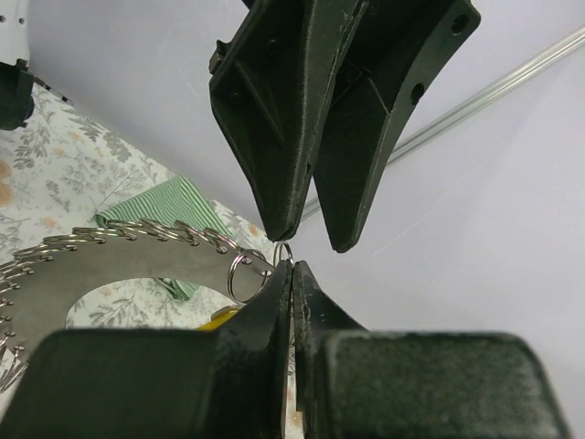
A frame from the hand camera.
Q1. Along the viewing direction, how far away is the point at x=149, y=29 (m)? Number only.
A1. 0.624

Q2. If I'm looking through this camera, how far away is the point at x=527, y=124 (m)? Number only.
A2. 0.817

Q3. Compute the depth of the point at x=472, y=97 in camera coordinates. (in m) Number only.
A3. 0.896

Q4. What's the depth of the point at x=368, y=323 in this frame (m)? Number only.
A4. 0.836

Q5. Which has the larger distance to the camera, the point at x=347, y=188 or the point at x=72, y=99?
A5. point at x=72, y=99

